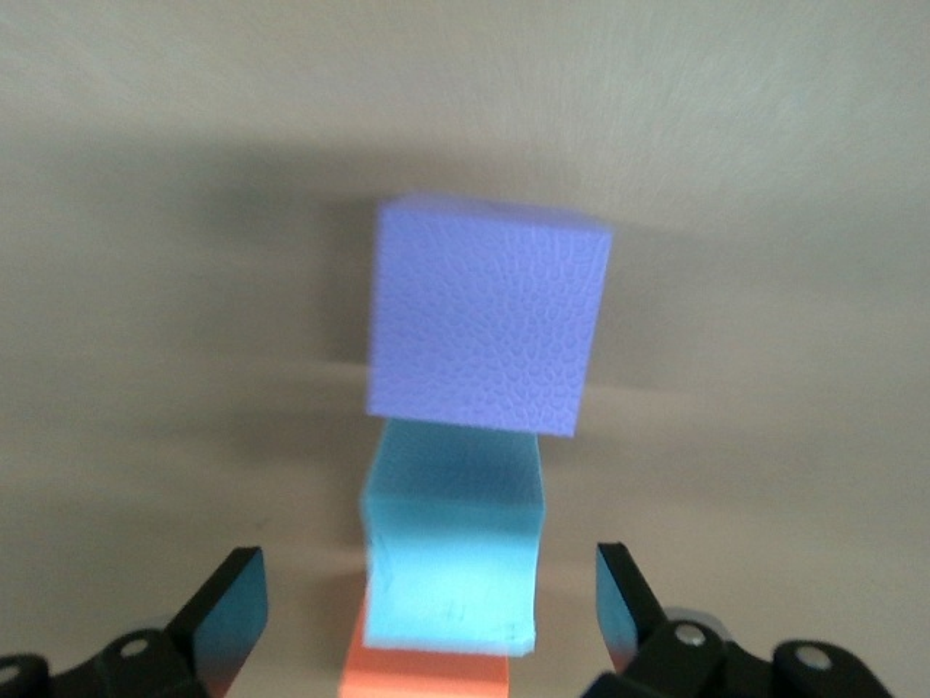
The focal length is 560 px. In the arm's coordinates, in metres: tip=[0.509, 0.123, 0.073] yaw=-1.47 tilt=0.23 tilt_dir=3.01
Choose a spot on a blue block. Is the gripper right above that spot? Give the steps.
Blue block: pixel (451, 547)
Where the gripper would land: (435, 529)
Error right in the picture: about 0.004 m
Error up in the picture: about -0.006 m
Picture right, in the arm's axes = (cos(yaw), sin(yaw)) = (cos(-1.47), sin(-1.47)) = (0.101, -0.995)
Picture up, in the arm's axes = (-sin(yaw), cos(yaw)) = (0.995, 0.101)
Move = error right * picture right + error up * picture up = 0.004 * (0.101, -0.995) + (-0.006) * (0.995, 0.101) = (-0.006, -0.005) m
Goal = tip + move = (0.509, 0.123) + (-0.006, -0.005) = (0.503, 0.118) m
Distance to move = sqrt((-0.006)^2 + (-0.005)^2) = 0.008 m
Lined up (within 0.02 m)? 0.008 < 0.02, so yes
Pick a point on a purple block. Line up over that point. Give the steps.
Purple block: pixel (487, 320)
Where the gripper would land: (435, 529)
Error right in the picture: about 0.016 m
Error up in the picture: about 0.068 m
Picture right, in the arm's axes = (cos(yaw), sin(yaw)) = (cos(-1.47), sin(-1.47)) = (0.101, -0.995)
Picture up, in the arm's axes = (-sin(yaw), cos(yaw)) = (0.995, 0.101)
Move = error right * picture right + error up * picture up = 0.016 * (0.101, -0.995) + 0.068 * (0.995, 0.101) = (0.069, -0.009) m
Goal = tip + move = (0.509, 0.123) + (0.069, -0.009) = (0.578, 0.114) m
Distance to move = sqrt(0.069^2 + (-0.009)^2) = 0.070 m
Lined up before the move (within 0.02 m)? 0.070 >= 0.02, so no
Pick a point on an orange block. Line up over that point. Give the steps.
Orange block: pixel (430, 672)
Where the gripper would land: (435, 529)
Error right in the picture: about -0.005 m
Error up in the picture: about -0.074 m
Picture right, in the arm's axes = (cos(yaw), sin(yaw)) = (cos(-1.47), sin(-1.47)) = (0.101, -0.995)
Picture up, in the arm's axes = (-sin(yaw), cos(yaw)) = (0.995, 0.101)
Move = error right * picture right + error up * picture up = -0.005 * (0.101, -0.995) + (-0.074) * (0.995, 0.101) = (-0.074, -0.002) m
Goal = tip + move = (0.509, 0.123) + (-0.074, -0.002) = (0.435, 0.121) m
Distance to move = sqrt((-0.074)^2 + (-0.002)^2) = 0.074 m
Lined up before the move (within 0.02 m)? 0.074 >= 0.02, so no
